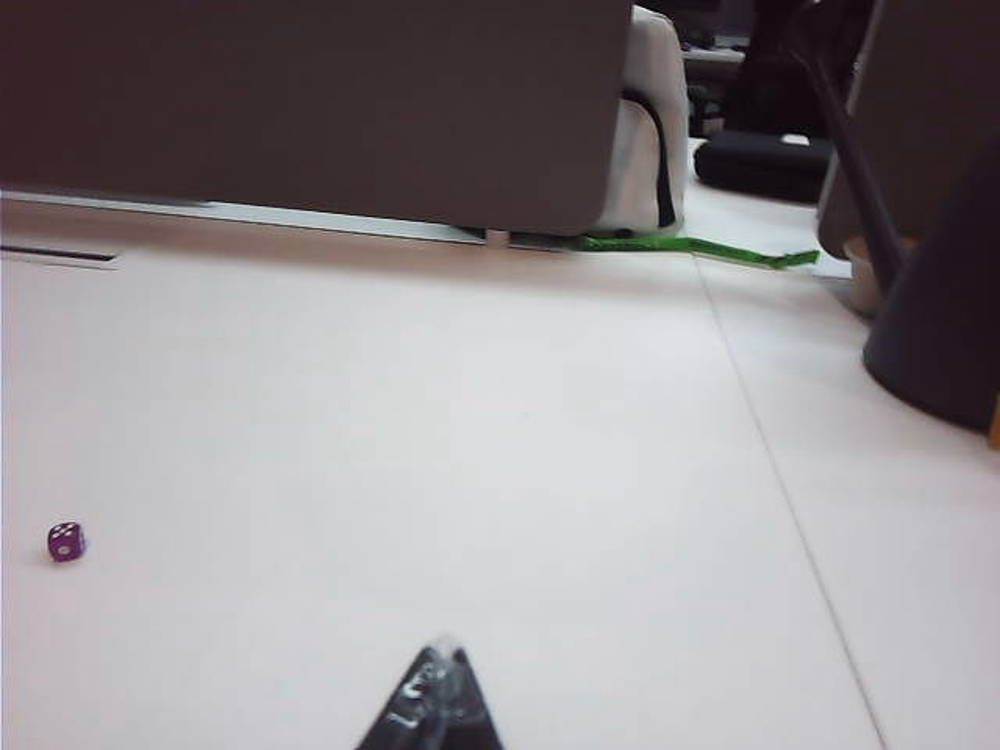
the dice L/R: Left.
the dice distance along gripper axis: 6.2 inches.
